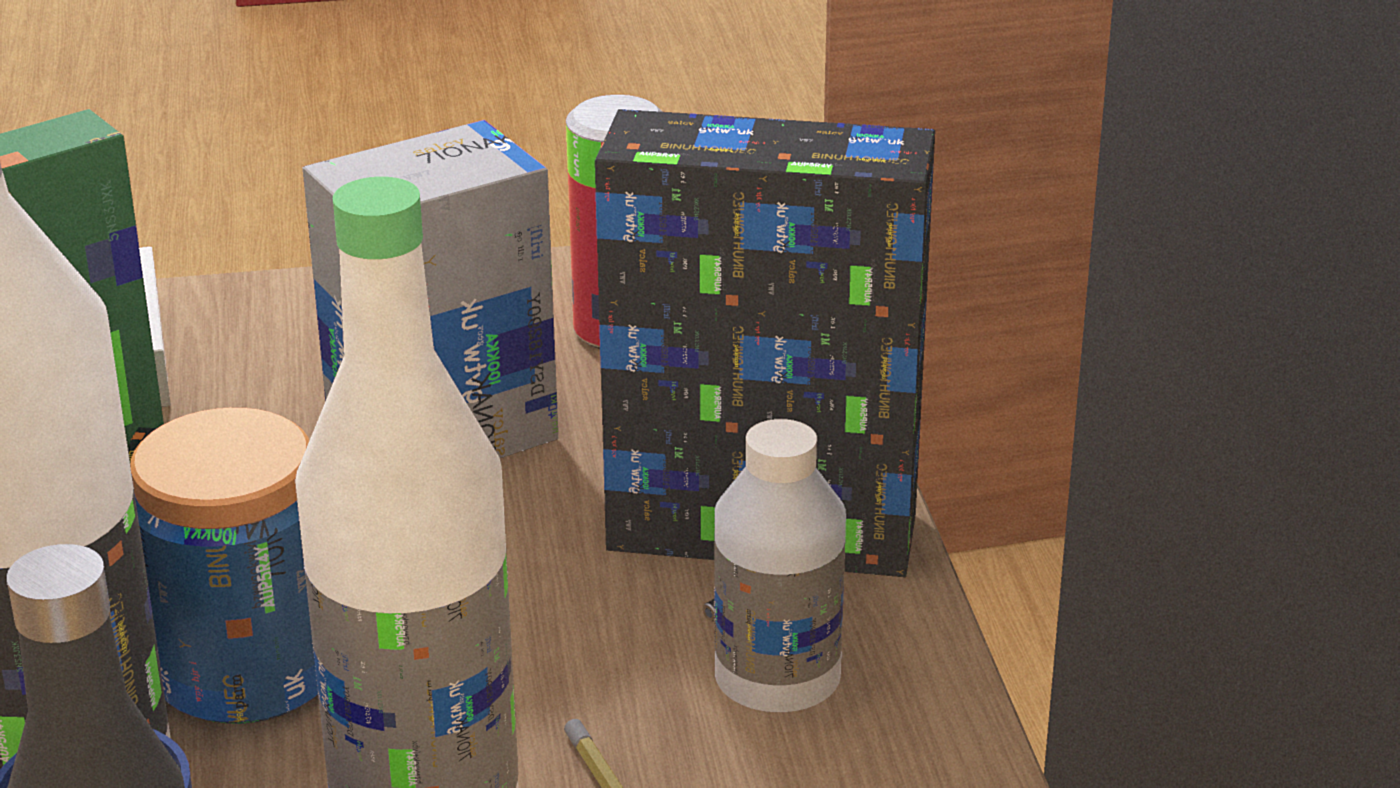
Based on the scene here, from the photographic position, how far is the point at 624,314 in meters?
1.118

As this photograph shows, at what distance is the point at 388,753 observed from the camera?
3.055 feet

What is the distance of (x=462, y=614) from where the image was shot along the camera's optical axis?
2.974 feet

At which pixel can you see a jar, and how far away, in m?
(226, 563), 1.026 m

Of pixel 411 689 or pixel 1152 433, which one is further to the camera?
pixel 1152 433

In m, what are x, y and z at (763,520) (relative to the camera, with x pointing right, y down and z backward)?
(0.027, 0.054, -1.039)

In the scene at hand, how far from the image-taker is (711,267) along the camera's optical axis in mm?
1098

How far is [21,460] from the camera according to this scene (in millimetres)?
892

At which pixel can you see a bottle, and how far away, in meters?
[403,533], 0.878 meters

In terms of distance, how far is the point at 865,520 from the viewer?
1.155 m

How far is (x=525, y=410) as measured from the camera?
125.4 centimetres

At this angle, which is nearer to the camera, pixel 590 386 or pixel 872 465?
pixel 872 465

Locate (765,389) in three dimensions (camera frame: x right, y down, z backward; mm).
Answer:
(30, -2, -1127)

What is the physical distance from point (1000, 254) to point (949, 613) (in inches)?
57.38

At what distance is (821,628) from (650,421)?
141 millimetres

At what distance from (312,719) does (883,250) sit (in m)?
0.325

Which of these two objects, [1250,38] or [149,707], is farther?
[1250,38]

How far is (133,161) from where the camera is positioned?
11.887 ft

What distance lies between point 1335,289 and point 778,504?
0.306 metres
